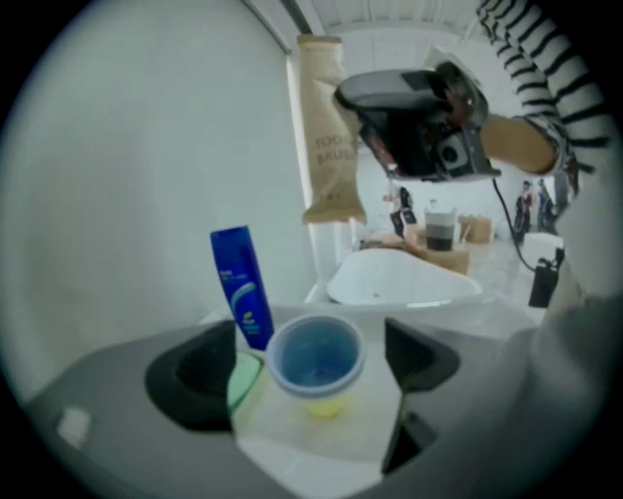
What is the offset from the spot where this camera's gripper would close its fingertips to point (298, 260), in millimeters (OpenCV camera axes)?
(-94, 16, 742)

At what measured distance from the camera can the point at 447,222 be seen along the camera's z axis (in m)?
1.205

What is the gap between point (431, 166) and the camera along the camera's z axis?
0.121 m

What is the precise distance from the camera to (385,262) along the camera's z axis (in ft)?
4.385

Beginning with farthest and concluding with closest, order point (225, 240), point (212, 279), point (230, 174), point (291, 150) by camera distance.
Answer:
point (291, 150), point (230, 174), point (212, 279), point (225, 240)

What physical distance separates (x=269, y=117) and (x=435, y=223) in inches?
70.04

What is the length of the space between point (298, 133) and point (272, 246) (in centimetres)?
87.4

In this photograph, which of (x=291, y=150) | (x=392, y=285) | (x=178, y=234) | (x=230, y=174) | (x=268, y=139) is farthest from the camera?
(x=392, y=285)

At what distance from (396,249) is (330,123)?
1.798 m

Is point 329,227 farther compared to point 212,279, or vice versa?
point 329,227

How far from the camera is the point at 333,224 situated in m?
1.017

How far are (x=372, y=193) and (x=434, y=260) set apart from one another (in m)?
2.733

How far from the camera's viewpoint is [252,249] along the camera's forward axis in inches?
7.03

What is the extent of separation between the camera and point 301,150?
0.925 metres

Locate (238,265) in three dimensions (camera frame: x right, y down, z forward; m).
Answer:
(-0.090, 0.020, 0.164)

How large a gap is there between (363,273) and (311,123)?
138.8cm

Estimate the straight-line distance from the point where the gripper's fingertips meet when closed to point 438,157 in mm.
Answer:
195

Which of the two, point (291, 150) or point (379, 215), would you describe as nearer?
point (291, 150)

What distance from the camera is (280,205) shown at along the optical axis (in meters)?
0.696

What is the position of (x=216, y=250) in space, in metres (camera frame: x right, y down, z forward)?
(-0.116, 0.002, 0.157)

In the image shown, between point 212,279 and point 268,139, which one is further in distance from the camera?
point 268,139

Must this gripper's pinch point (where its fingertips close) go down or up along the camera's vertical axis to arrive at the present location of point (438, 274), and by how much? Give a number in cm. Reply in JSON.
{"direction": "down", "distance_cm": 10.3}

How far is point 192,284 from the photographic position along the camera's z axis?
282 millimetres

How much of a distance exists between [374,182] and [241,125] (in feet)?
12.346

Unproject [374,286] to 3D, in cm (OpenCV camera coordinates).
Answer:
(54.5, 33.1, 123.1)

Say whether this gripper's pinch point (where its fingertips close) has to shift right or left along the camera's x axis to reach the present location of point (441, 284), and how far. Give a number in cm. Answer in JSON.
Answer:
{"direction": "right", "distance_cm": 73.4}

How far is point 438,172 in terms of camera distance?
122mm
